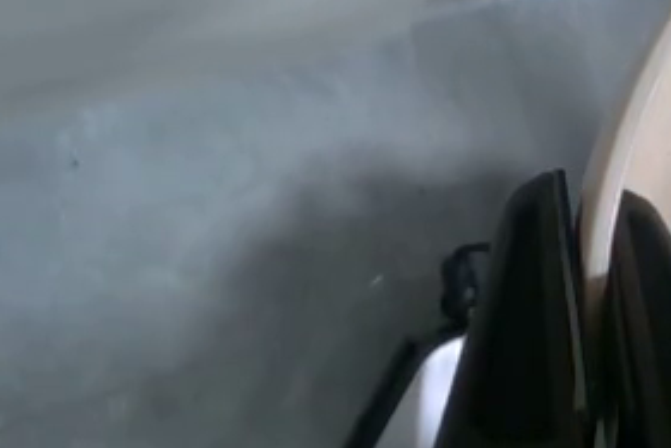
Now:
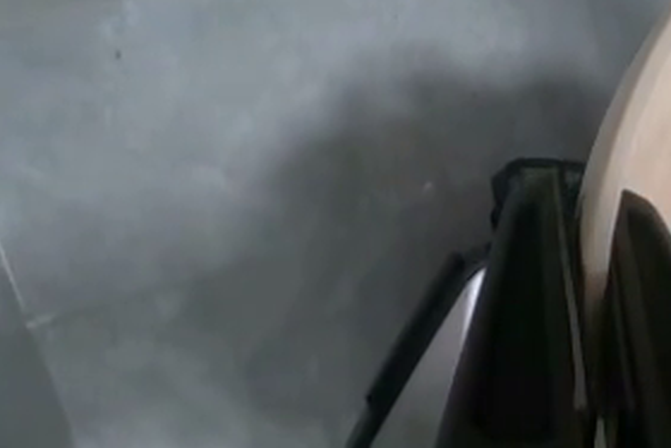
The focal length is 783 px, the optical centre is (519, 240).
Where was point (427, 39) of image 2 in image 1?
[375, 140]
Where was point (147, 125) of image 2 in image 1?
[102, 230]
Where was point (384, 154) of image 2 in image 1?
[336, 250]
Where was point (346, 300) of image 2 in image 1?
[300, 395]
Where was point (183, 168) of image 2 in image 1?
[137, 270]
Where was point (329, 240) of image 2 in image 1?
[283, 336]
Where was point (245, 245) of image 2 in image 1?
[199, 344]
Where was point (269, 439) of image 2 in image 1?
out of view
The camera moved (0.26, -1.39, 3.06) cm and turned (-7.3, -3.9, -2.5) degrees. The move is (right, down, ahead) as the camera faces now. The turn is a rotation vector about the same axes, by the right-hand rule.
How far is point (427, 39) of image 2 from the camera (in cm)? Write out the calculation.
Same point in image 1: (375, 140)
Lens distortion: small
Corrected for the turn = (375, 140) rotated by (7.3, 3.9, 2.5) degrees = (433, 33)
Parallax in x = 433 - 427 = 6 px, too small to triangulate
Depth ≈ 69.0 cm
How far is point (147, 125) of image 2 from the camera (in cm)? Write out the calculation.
Same point in image 1: (102, 230)
Lens distortion: small
Corrected for the turn = (102, 230) rotated by (7.3, 3.9, 2.5) degrees = (167, 115)
Parallax in x = 167 - 147 = 20 px
Pixels from centre = 167 - 519 = -352 px
Depth = (focal length * move right - pixels from centre * move ahead) / parallax = (783 * 0.26 - (-352) * 3.06) / 20 = (203.58 - (-1077.12)) / 20 = 1280.7 / 20 = 64.0 cm
